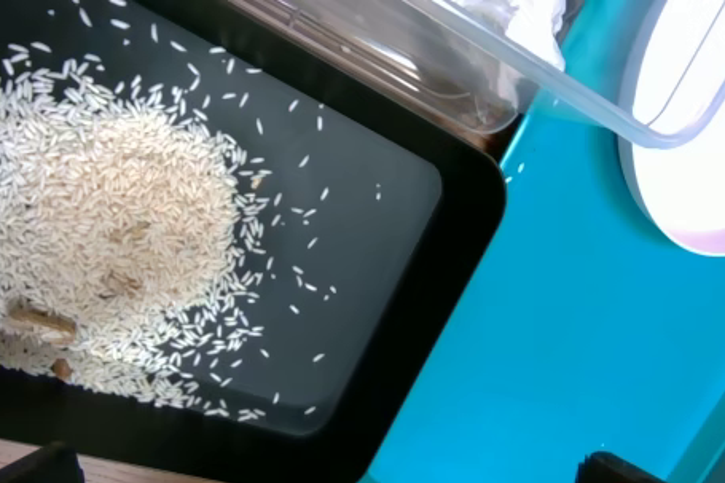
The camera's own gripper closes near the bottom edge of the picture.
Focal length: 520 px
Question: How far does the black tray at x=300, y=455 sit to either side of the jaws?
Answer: It comes to 17 mm left.

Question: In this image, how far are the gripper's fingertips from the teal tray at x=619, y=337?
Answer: The teal tray at x=619, y=337 is 312 mm away.

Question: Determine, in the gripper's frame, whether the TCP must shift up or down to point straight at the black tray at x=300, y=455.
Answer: It's down.

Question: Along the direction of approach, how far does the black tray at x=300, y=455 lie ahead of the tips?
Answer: Something like 146 mm.

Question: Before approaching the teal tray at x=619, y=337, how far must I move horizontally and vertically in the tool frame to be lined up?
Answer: It's 191 mm right and 108 mm down.

